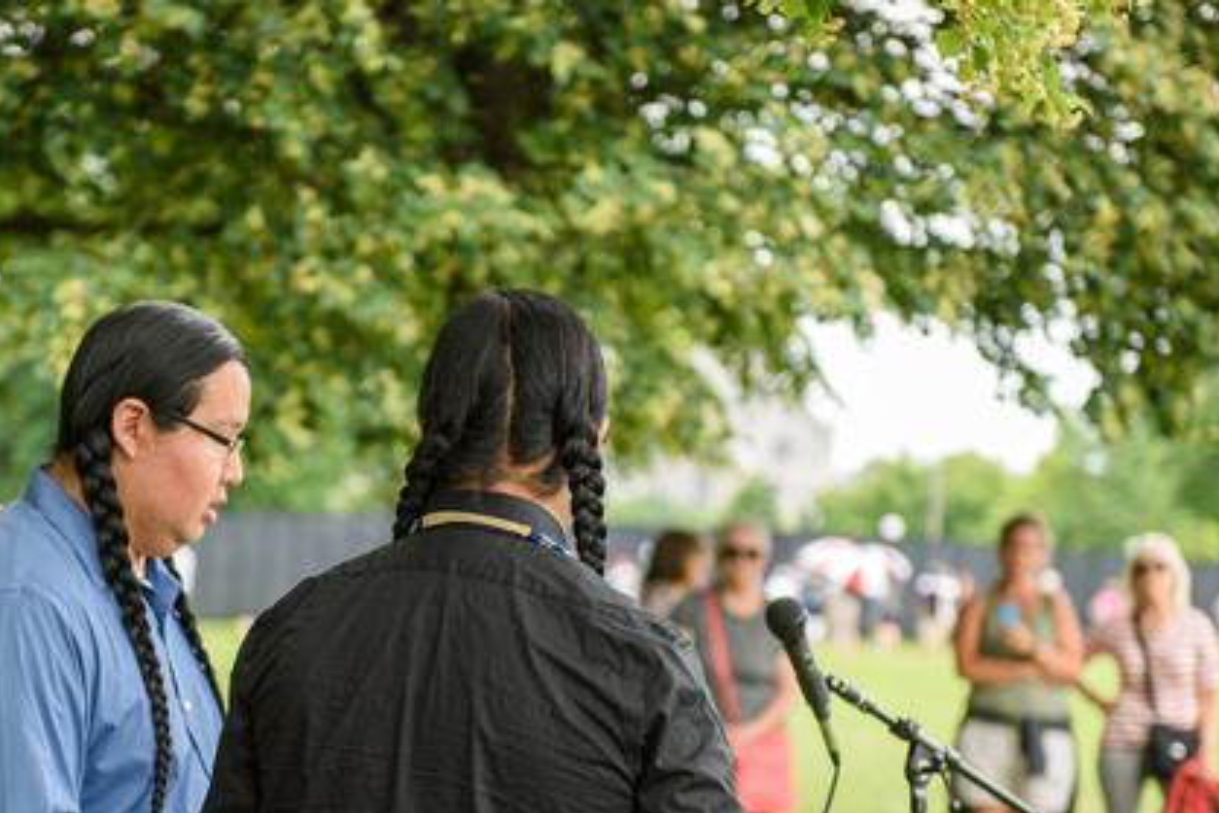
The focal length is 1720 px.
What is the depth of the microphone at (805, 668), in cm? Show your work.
Edges: (766, 604), (839, 759)
True size across the view ≈ 34.6 cm
Size in pixels = sqrt((839 - 766)^2 + (759 - 604)^2) = 171 px
Depth = focal length * true size / size in pixels = 1720 * 34.6 / 171 = 348.0 cm
